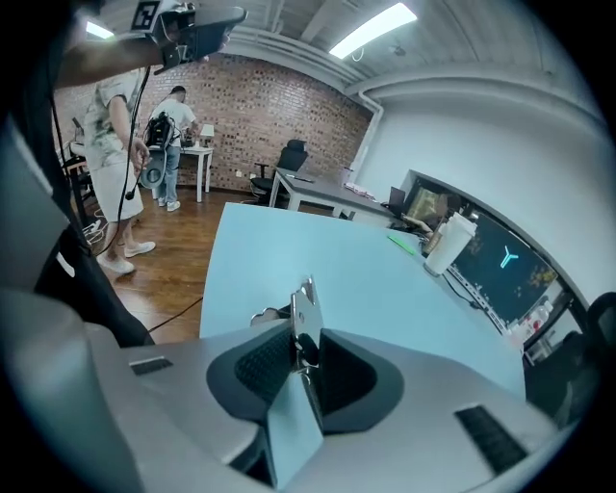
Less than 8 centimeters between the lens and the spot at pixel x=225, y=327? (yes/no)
No
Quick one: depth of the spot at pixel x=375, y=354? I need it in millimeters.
Roughly 79 millimeters
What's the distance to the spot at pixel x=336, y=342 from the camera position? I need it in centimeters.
Roughly 8.5 centimeters
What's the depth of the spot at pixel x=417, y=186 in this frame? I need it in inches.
Roughly 70.5 inches
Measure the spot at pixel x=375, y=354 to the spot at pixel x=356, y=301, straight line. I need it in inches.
Roughly 4.8 inches
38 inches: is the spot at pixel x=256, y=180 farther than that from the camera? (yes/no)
Yes
